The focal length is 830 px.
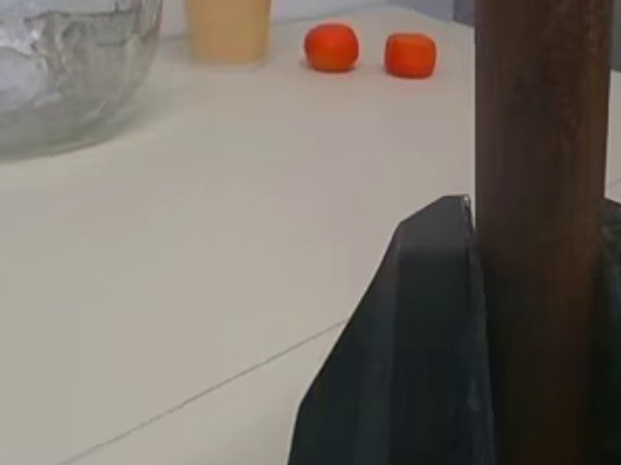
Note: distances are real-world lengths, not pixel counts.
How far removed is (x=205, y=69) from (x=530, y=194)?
0.592 m

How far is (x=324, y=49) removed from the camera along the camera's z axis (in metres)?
0.654

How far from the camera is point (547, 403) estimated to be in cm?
7.9

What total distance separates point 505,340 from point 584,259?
0.43 inches

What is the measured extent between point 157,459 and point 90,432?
26 mm

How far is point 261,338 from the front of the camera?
0.327 metres

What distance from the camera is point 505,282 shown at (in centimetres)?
7.7

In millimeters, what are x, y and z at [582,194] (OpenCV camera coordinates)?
(25, -3, 73)

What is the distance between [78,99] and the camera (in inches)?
19.04

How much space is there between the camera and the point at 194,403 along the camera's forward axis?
29.3 cm

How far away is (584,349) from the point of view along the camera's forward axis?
7.6 centimetres

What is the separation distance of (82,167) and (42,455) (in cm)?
23.3

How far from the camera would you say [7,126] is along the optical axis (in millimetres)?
475

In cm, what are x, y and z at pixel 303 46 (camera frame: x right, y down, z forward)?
(-0.6, -15.0, 66.9)

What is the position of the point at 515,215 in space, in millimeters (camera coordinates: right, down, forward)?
(19, -1, 75)

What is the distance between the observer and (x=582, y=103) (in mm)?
69
